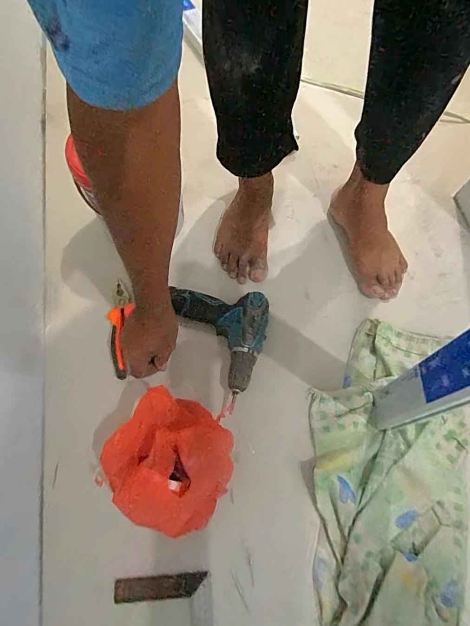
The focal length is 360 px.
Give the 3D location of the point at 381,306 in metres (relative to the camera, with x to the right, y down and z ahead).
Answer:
(0.287, -0.012, 0.714)

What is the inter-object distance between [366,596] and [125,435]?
1.288ft

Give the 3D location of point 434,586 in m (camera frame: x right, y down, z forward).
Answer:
(0.271, 0.372, 0.495)

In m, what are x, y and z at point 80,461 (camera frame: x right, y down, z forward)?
(-0.246, 0.236, 0.577)

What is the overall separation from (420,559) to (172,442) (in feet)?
1.264

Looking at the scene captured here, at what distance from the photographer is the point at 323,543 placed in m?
0.533

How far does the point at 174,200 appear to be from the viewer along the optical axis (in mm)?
411

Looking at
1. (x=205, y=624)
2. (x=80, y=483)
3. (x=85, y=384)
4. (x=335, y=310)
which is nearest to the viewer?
(x=205, y=624)

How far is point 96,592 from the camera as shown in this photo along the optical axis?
50.8 centimetres

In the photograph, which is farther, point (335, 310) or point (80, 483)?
point (335, 310)

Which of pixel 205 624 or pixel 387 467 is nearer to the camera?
pixel 205 624

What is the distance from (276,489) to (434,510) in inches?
9.37

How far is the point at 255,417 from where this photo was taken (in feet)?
2.026

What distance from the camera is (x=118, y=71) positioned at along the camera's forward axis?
25.8 cm

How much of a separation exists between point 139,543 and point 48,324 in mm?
408

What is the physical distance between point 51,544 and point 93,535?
5.9cm

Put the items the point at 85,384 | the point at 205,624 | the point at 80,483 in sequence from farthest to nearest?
the point at 85,384 > the point at 80,483 > the point at 205,624

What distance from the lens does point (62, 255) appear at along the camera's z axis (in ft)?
2.434

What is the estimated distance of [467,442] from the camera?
585mm

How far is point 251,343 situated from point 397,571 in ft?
1.239

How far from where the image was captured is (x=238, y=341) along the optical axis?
626 millimetres

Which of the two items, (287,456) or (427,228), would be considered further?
(427,228)

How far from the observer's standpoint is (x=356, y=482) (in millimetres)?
556
